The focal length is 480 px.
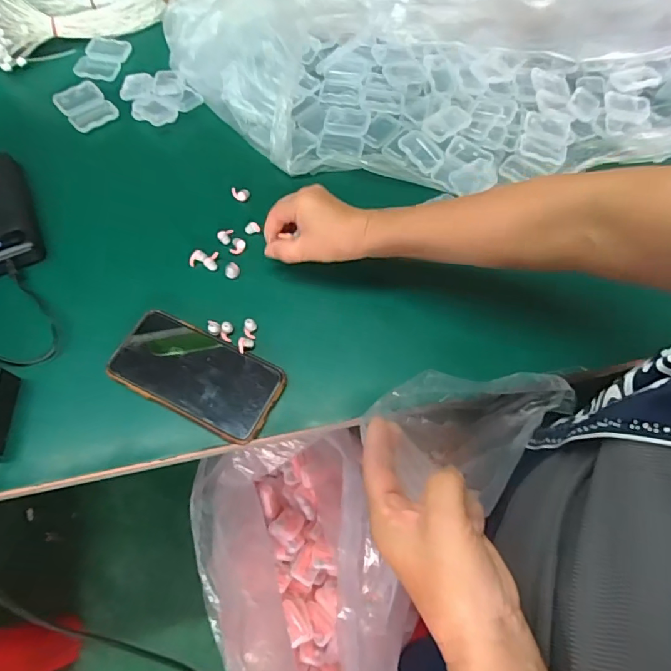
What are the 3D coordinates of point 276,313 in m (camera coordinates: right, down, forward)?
(-0.060, -0.023, 0.488)

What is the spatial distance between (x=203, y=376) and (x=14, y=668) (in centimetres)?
70.0

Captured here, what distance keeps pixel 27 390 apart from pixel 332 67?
0.54 meters

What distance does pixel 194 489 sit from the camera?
506 mm

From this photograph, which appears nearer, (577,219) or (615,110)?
(577,219)

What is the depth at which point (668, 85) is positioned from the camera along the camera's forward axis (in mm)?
645

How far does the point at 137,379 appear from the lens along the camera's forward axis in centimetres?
44.3

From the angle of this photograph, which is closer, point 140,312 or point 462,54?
point 140,312

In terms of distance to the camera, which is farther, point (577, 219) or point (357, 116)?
point (357, 116)

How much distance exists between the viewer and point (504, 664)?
0.769 ft

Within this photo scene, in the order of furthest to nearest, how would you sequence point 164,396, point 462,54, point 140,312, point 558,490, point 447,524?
point 462,54
point 140,312
point 164,396
point 558,490
point 447,524

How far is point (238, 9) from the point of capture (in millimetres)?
593

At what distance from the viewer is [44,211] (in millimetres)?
530

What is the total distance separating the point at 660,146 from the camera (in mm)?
576

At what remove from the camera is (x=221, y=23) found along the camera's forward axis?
1.947 ft

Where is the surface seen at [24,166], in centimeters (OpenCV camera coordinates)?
(-35.9, -19.5, 55.1)

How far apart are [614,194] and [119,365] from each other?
431mm

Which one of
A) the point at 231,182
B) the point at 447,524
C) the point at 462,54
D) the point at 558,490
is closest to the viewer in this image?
the point at 447,524

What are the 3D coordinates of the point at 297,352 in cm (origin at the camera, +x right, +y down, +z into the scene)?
(-3.8, 1.7, 47.4)

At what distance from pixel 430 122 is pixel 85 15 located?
51.9 cm

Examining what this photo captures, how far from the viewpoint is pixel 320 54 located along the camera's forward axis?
0.66 m

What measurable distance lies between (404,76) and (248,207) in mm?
287

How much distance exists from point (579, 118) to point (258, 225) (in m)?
0.43
